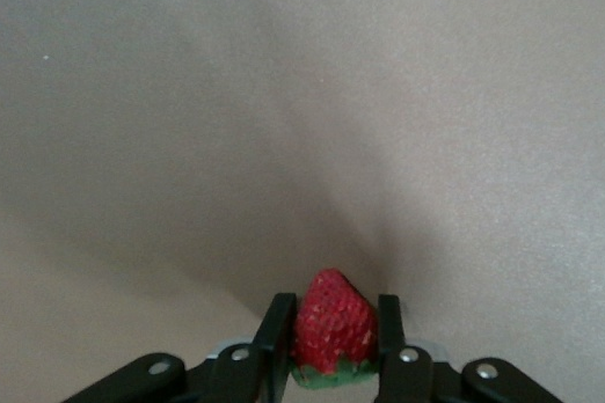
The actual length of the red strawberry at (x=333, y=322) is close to 0.037 m.
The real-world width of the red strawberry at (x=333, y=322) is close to 0.026 m.
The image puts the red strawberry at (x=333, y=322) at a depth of 0.137 m.
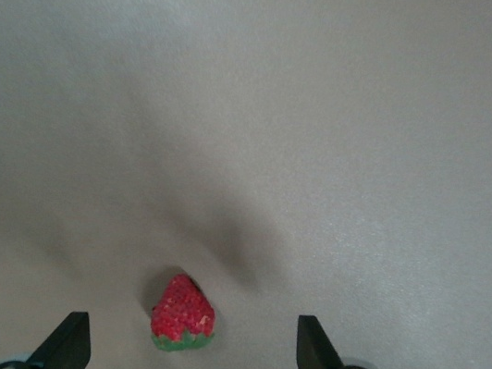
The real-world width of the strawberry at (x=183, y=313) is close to 0.032 m.
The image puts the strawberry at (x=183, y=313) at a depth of 0.172 m.
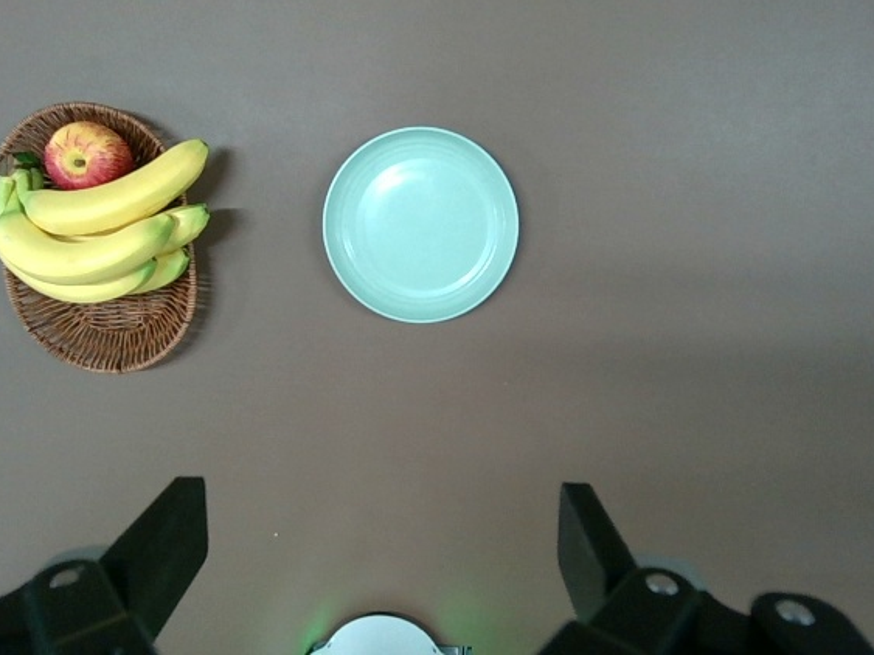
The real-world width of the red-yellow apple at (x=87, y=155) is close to 0.074 m.
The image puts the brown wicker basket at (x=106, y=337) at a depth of 0.657 m.
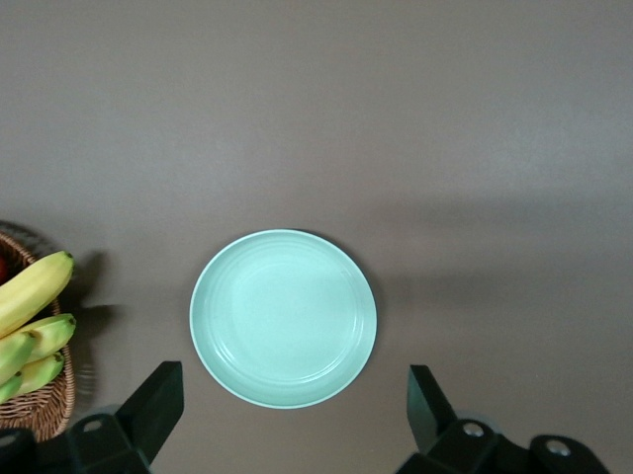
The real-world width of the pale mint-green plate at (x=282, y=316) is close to 0.199 m.
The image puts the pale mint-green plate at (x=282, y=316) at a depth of 0.428 m.
